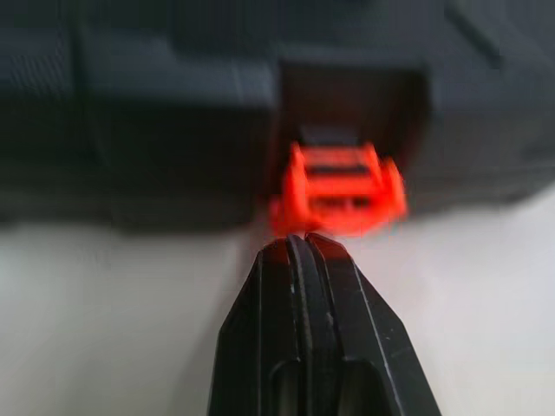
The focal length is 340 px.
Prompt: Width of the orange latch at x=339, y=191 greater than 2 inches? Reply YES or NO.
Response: NO

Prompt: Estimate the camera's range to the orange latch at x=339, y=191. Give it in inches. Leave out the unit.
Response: 3.2

